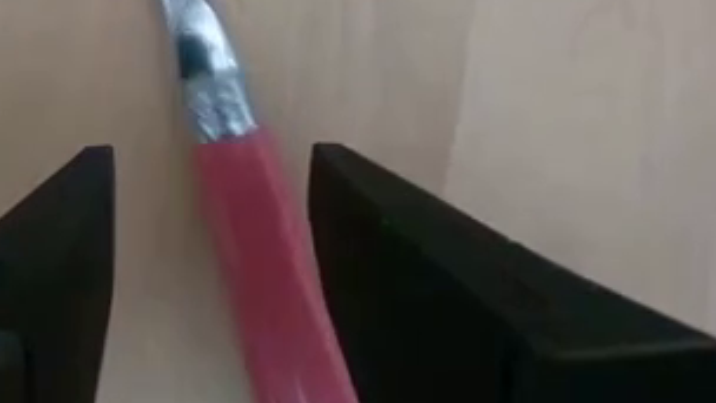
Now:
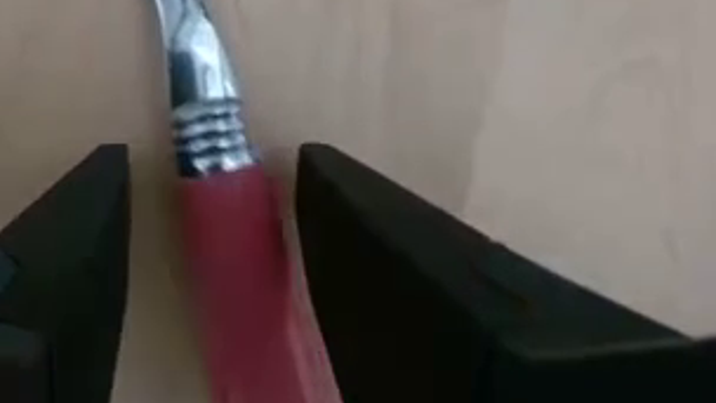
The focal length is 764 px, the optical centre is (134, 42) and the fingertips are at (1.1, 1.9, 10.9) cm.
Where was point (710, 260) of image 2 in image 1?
[682, 181]
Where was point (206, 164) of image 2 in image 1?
[214, 129]
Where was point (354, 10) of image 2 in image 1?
out of view
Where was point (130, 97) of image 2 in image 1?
[143, 78]
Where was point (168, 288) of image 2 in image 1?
[188, 243]
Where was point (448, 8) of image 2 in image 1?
out of view
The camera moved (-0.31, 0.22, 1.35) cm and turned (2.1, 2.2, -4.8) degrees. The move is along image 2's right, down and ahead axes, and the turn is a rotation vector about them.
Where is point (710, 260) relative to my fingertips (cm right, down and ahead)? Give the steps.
In image 1: (682, 181)
Lens distortion: small
Corrected for the turn = (682, 181) rotated by (-2.1, -2.2, 4.8) degrees = (629, 250)
Shift in x = 629 - 710 = -81 px
Pixels from centre = 629 - 134 = 495 px
Depth = (focal length × move right - pixels from centre × move ahead) / shift = (764 × (-0.31) - 495 × 1.35) / (-81) = (-236.84 - 668.25) / (-81) = -905.09 / (-81) = 11.2 cm
Right of the camera ≈ 8.6 cm
Down from the camera ≈ 3.2 cm
From the fingertips = (right, down, depth) - fingertips = (8.6, 3.2, 11.2) - (1.1, 1.9, 10.9) = (7.5, 1.3, 0.3) cm
Is that point where the fingertips would close? no
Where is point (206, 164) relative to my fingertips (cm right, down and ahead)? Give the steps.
In image 1: (214, 129)
Lens distortion: small
Corrected for the turn = (214, 129) rotated by (-2.1, -2.2, 4.8) degrees = (176, 162)
Shift in x = 176 - 206 = -30 px
Pixels from centre = 176 - 134 = 42 px
Depth = (focal length × move right - pixels from centre × move ahead) / shift = (764 × (-0.31) - 42 × 1.35) / (-30) = (-236.84 - 56.7) / (-30) = -293.54 / (-30) = 9.8 cm
Right of the camera = (x - centre x) × depth / focal length = (206 - 134) × 9.8 / 764 = 0.9 cm
Down from the camera = (y - centre y) × depth / focal length = (164 - 42) × 9.8 / 764 = 1.6 cm
From the fingertips = (right, down, depth) - fingertips = (0.9, 1.6, 9.8) - (1.1, 1.9, 10.9) = (-0.2, -0.3, -1.1) cm
Is that point where the fingertips would close? yes
